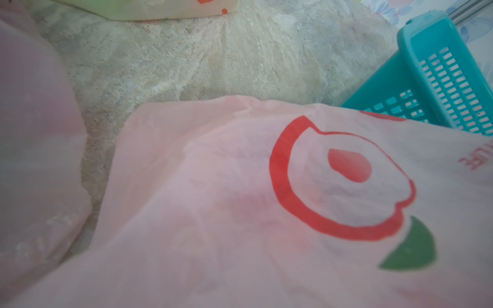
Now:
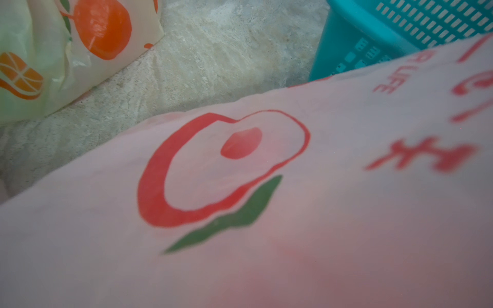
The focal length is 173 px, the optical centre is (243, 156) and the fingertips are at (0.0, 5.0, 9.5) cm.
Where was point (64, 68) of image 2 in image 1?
out of view
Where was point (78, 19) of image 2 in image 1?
out of view
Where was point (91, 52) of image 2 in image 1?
out of view
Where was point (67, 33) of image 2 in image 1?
out of view
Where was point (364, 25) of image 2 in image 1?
[421, 79]
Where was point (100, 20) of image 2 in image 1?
out of view
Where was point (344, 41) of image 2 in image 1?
[394, 85]
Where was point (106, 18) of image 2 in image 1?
out of view
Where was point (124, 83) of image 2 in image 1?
[193, 31]
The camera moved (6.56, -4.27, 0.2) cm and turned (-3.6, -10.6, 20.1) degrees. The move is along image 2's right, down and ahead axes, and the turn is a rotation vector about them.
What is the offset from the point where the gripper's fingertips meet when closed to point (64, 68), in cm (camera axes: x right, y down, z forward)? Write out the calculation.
Same point in image 1: out of view, so can't triangulate
Depth by eye: about 13.7 cm
Right of the camera: about -14.2 cm
Down from the camera: about -6.6 cm
From the fingertips = (right, down, depth) - fingertips = (-14.2, -6.6, 13.7) - (0.0, 5.0, 9.5) = (-14.2, -11.6, 4.2) cm
If I closed now, would that point be between the fingertips? no
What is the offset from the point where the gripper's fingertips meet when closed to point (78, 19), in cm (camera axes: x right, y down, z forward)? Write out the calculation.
Same point in image 1: out of view, so can't triangulate
Depth by eye: about 13.4 cm
Right of the camera: about -12.8 cm
Down from the camera: about -10.0 cm
From the fingertips = (right, down, depth) - fingertips = (-12.8, -10.0, 13.4) - (0.0, 5.0, 9.5) = (-12.8, -15.0, 3.9) cm
If I closed now, would that point be between the fingertips? no
